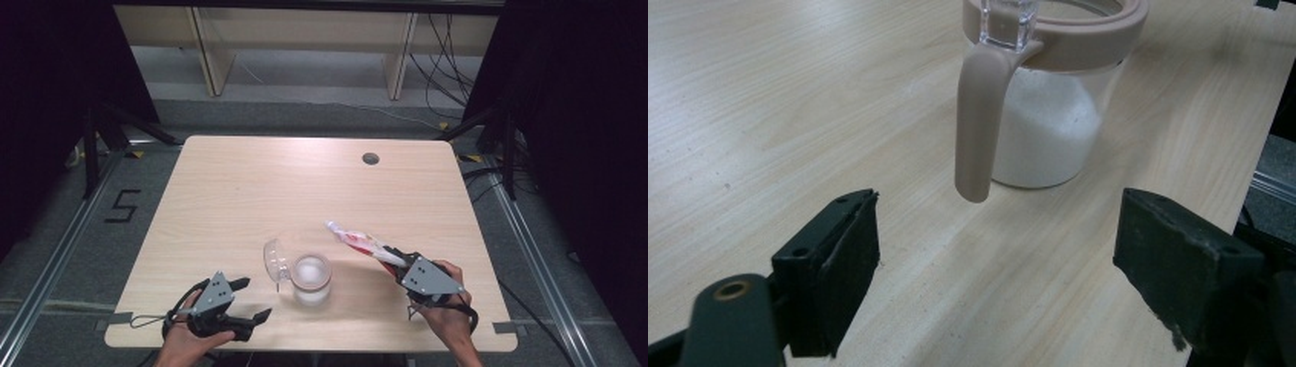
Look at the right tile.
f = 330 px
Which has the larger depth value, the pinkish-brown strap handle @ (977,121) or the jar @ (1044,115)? jar
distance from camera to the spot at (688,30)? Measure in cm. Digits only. 30.5
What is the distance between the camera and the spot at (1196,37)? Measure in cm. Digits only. 33.2
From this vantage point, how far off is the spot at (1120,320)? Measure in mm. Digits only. 146
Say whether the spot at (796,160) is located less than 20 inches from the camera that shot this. Yep.
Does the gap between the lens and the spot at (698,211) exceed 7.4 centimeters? Yep.
